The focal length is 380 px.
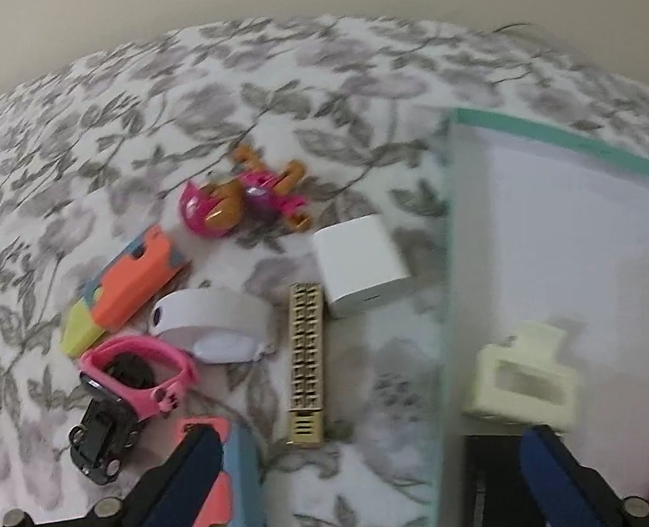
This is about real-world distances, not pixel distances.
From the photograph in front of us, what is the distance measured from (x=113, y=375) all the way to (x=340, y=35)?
37.2 centimetres

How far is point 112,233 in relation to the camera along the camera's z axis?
0.255 metres

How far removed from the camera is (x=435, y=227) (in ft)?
0.743

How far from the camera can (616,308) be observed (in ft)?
0.608

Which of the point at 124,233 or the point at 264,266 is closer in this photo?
the point at 264,266

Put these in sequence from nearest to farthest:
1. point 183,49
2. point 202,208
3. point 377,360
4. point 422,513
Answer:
point 422,513 → point 377,360 → point 202,208 → point 183,49

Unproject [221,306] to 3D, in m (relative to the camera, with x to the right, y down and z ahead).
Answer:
(-0.047, 0.018, 0.167)

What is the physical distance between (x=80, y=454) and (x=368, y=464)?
0.518 ft

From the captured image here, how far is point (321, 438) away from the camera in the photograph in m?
0.158

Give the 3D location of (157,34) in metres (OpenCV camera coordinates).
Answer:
(-0.246, -0.336, 0.430)

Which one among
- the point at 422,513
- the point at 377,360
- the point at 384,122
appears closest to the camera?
the point at 422,513

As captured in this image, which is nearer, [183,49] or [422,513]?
[422,513]

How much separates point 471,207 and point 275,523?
218 millimetres

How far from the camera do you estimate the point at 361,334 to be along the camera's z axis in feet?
0.651

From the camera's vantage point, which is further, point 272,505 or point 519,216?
point 519,216

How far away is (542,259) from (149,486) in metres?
0.231

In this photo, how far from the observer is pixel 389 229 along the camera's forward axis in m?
0.228

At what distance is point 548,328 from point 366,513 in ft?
0.419

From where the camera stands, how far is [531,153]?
24.7 centimetres

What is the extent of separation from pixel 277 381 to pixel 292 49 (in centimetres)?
32.4

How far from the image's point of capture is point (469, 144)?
25.3 centimetres

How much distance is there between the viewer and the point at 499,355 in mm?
158

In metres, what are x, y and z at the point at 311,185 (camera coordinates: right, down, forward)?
(-0.009, -0.053, 0.251)
